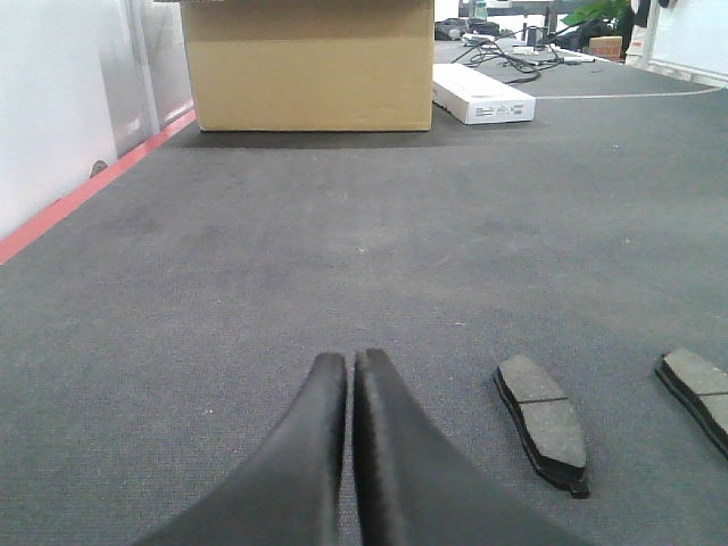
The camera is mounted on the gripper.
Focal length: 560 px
- What's the depth to the point at (507, 372)?
A) 181.2 cm B) 17.1 cm C) 37.5 cm D) 82.5 cm
- C
- Find the real distance, not the image one, between the point at (357, 334) and the point at (214, 411).
A) 6.0 cm B) 12.6 cm
- B
- Which one's nearer, the point at (214, 411) or the point at (493, 269)?
A) the point at (214, 411) B) the point at (493, 269)
- A
- Compare the depth of the point at (233, 172) and the point at (452, 209). Which is farther?
A) the point at (233, 172) B) the point at (452, 209)
- A
- Given the point at (49, 287) and the point at (357, 334), return the one farther from the camera.
A) the point at (49, 287) B) the point at (357, 334)
- A
